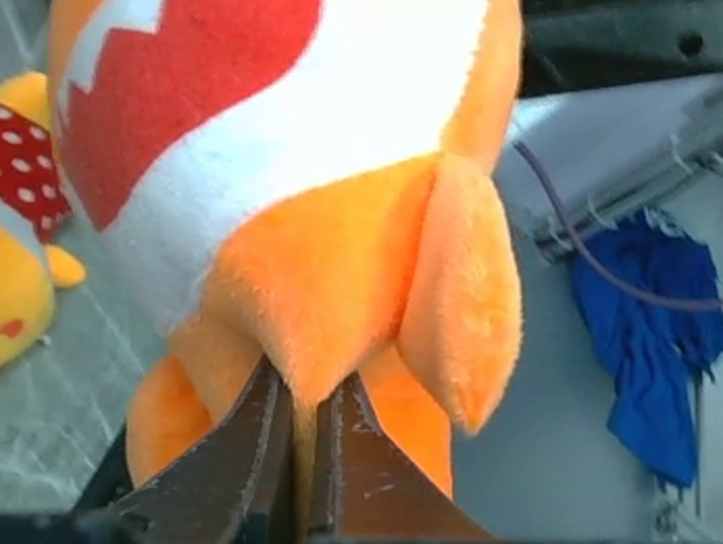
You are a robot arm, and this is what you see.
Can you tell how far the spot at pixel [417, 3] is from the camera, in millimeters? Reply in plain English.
The spot at pixel [417, 3] appears at a camera distance of 135 mm.
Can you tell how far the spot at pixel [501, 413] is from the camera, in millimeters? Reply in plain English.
The spot at pixel [501, 413] appears at a camera distance of 763 mm.
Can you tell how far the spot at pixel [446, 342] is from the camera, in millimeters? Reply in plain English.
The spot at pixel [446, 342] appears at a camera distance of 111 mm.
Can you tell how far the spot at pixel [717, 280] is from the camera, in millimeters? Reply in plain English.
The spot at pixel [717, 280] appears at a camera distance of 1022 mm.
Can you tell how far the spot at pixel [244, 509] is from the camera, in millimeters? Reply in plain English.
The spot at pixel [244, 509] appears at a camera distance of 80 mm.
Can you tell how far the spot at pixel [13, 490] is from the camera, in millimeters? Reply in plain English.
The spot at pixel [13, 490] appears at a camera distance of 468 mm.
